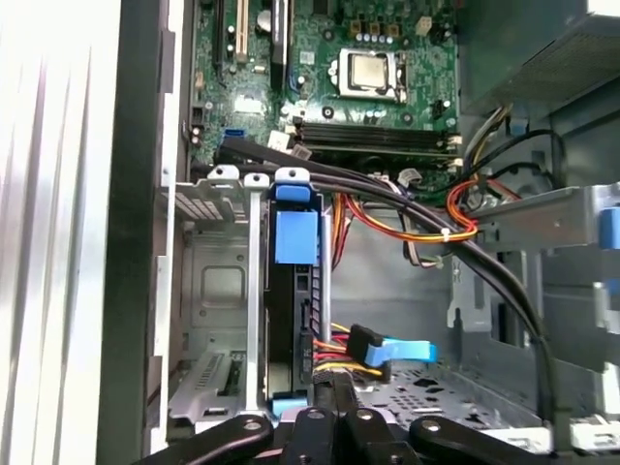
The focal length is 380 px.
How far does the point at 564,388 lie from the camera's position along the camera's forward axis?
0.228 metres

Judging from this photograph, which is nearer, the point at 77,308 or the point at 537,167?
the point at 77,308

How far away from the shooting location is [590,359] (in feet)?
0.843

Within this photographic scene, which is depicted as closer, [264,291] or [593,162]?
[264,291]

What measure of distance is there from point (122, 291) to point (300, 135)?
21.2 cm

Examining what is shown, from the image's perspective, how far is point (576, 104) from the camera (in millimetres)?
352

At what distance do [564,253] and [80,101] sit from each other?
0.421 m

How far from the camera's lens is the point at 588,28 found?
0.240 metres

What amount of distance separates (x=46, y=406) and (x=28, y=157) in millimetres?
210

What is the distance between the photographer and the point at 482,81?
0.336 meters

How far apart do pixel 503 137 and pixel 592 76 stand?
87 mm

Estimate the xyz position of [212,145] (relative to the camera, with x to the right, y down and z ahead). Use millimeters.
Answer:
(-84, -79, 328)

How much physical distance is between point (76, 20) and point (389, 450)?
420 millimetres

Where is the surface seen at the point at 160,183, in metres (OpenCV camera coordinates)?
(-0.068, -0.025, 0.174)

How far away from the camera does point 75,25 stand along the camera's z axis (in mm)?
341

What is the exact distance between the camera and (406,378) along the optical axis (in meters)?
0.317

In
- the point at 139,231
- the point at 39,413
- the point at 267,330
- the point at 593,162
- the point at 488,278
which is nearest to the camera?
the point at 139,231

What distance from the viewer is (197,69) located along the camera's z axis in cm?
33.1

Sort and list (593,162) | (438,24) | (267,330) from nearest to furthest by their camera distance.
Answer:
(267,330) < (593,162) < (438,24)

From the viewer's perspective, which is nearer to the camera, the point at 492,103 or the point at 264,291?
the point at 264,291

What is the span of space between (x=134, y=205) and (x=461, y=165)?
0.280m

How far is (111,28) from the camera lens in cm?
34.5

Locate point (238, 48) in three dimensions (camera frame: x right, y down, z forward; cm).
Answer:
(-6.1, -16.2, 32.7)
